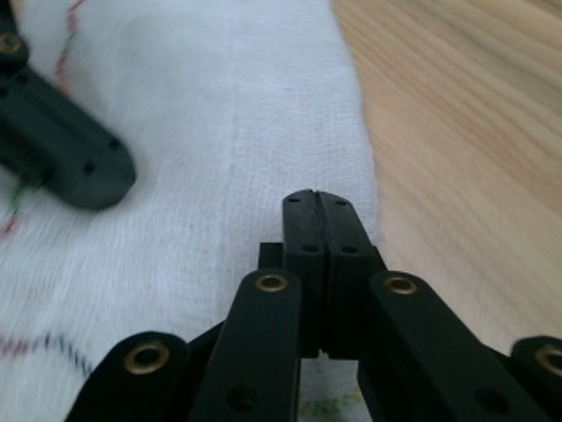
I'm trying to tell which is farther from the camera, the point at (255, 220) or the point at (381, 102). I'd go with the point at (381, 102).
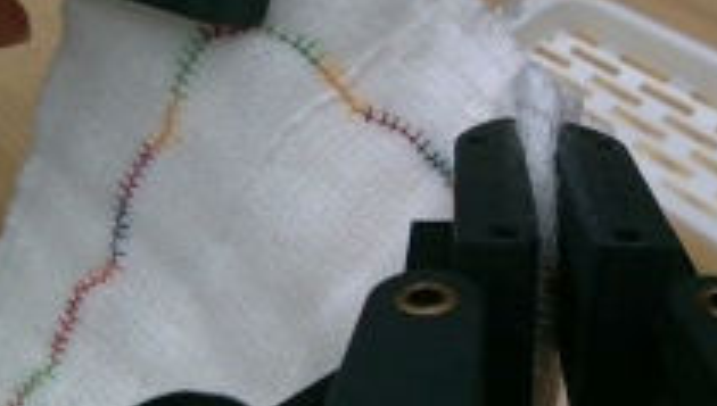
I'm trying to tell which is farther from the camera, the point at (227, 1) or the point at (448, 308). I'd go with the point at (227, 1).
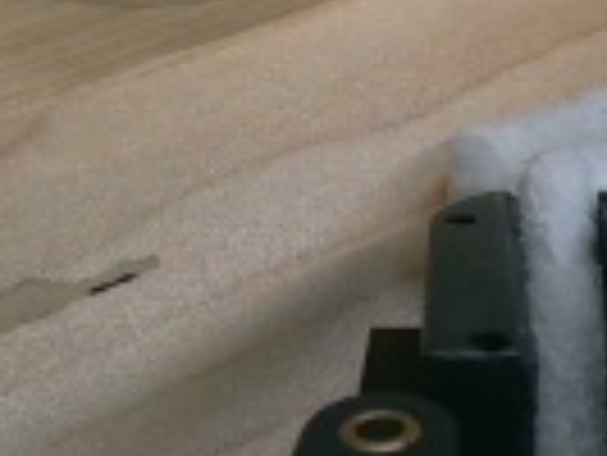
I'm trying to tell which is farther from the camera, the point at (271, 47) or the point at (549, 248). I'd go with the point at (271, 47).
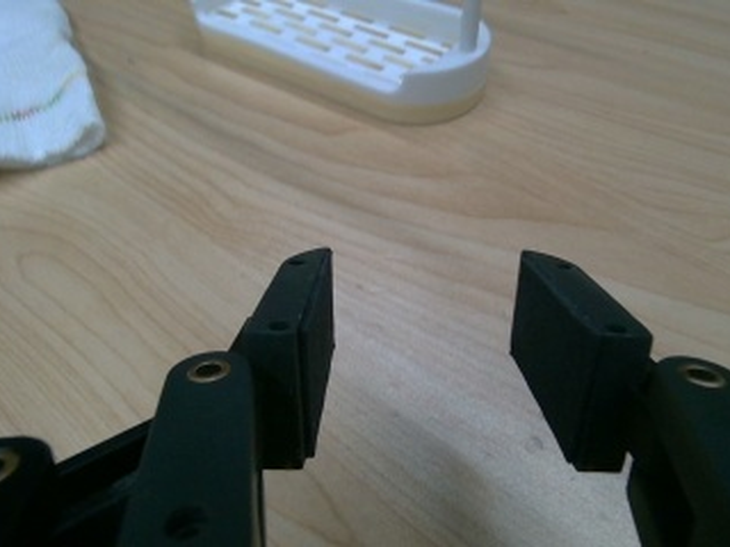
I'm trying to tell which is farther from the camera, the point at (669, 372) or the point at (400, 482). I'd go with the point at (400, 482).
